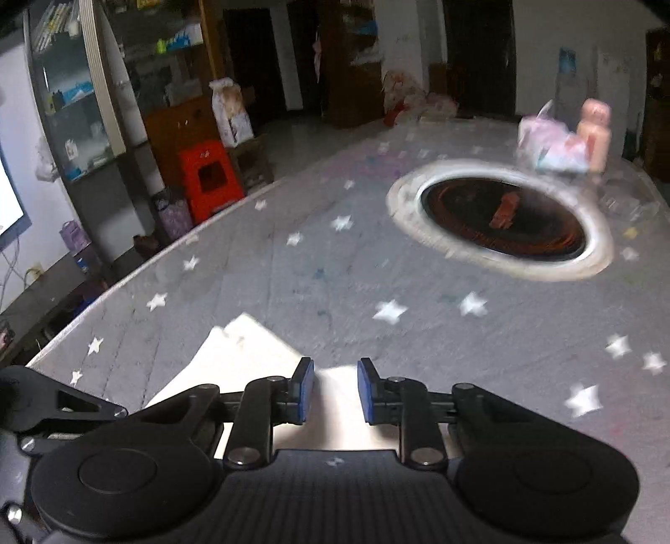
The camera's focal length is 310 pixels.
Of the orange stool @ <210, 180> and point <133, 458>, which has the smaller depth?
Point <133, 458>.
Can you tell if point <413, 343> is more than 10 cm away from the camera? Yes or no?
Yes.
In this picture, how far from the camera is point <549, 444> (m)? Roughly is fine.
0.05 m.
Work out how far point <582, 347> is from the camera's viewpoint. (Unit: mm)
183 mm.
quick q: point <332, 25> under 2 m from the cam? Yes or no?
No.
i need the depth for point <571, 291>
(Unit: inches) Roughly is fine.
9 in.
